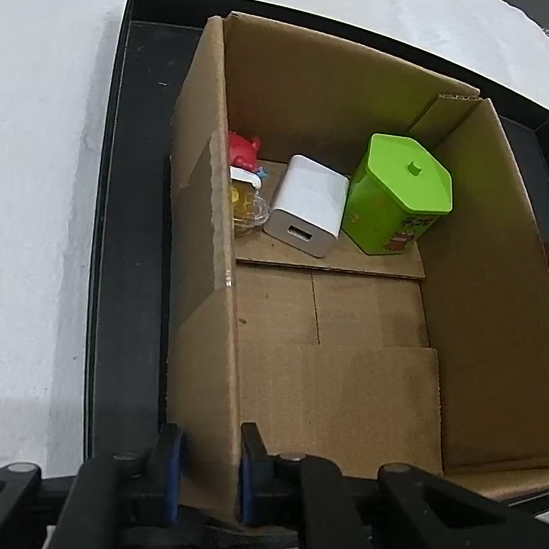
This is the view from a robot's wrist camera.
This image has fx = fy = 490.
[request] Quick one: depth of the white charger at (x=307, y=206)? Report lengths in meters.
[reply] The depth is 0.239 meters.
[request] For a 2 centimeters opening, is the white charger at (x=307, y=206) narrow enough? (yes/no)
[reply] no
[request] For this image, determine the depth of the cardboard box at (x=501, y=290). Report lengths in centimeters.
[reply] It's 20.9 centimeters away.
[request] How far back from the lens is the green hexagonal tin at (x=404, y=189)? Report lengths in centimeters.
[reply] Around 22.6 centimeters.
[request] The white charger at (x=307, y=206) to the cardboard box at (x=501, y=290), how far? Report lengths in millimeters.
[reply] Around 109 millimeters.
